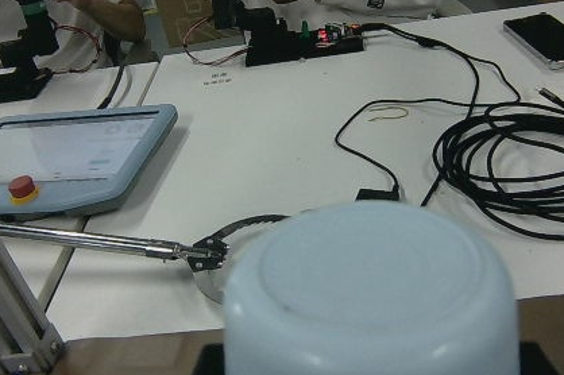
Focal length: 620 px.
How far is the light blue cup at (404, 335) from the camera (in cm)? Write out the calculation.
Real size ~ 5.4 cm
Edge pixels: (226, 335), (517, 335)
Apparent size = 517 - 226 = 291 px
Distance from the camera = focal length * real size / apparent size = 620 * 5.4 / 291 = 11.5 cm
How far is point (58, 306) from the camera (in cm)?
64.4
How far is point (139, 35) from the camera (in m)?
1.452
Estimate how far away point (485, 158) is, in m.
0.737
